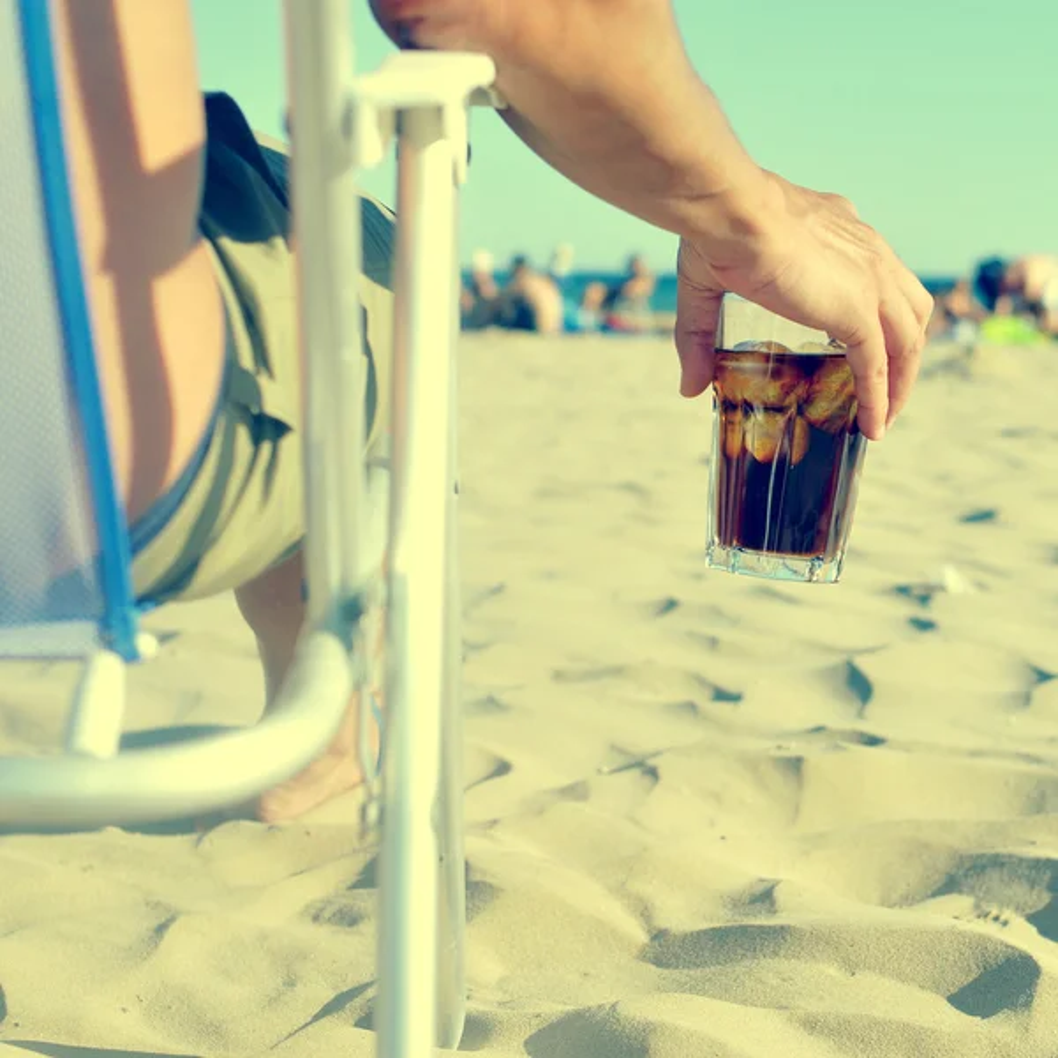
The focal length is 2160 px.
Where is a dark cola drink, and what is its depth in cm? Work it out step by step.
Position in the image: (783, 461)
Endpoints: (783, 346), (783, 577)
Apparent size = 577 - 346 = 231 px
Physical size ≈ 12.0 cm
Depth = focal length * physical size / apparent size = 2160 * 12.0 / 231 = 112.2 cm
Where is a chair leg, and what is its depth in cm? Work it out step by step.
Position in the image: (454, 796)
Endpoints: (448, 1044), (454, 357)
Apparent size = sqrt((454 - 448)^2 + (1044 - 357)^2) = 687 px
Physical size ≈ 35.2 cm
Depth = focal length * physical size / apparent size = 2160 * 35.2 / 687 = 110.7 cm
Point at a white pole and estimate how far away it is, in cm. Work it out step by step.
Position in the image: (420, 586)
Endpoints: (406, 1051), (427, 113)
Apparent size = sqrt((427 - 406)^2 + (1051 - 113)^2) = 938 px
Physical size ≈ 38.4 cm
Depth = focal length * physical size / apparent size = 2160 * 38.4 / 938 = 88.4 cm
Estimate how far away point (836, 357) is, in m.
1.078
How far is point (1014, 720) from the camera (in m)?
1.657
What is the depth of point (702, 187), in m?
0.976
